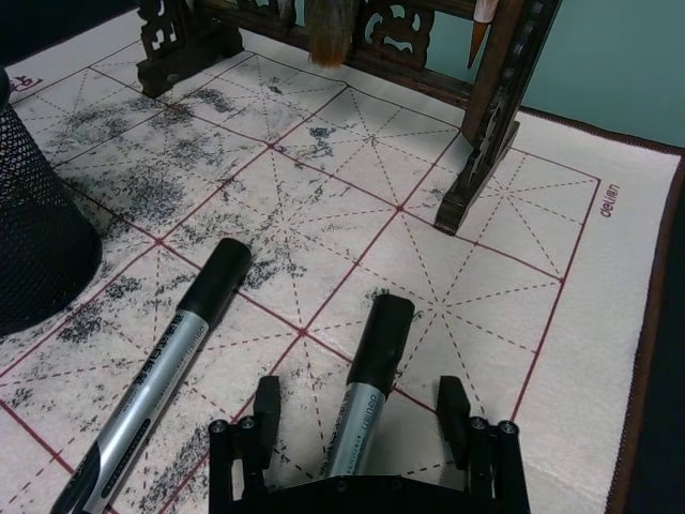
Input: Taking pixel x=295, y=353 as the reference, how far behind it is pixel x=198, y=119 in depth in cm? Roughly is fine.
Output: 11
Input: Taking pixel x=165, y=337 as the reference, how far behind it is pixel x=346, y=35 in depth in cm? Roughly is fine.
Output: 5
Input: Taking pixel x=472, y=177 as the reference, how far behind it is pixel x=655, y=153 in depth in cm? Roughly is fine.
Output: 6
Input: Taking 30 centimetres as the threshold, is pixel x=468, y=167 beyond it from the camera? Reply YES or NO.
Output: NO
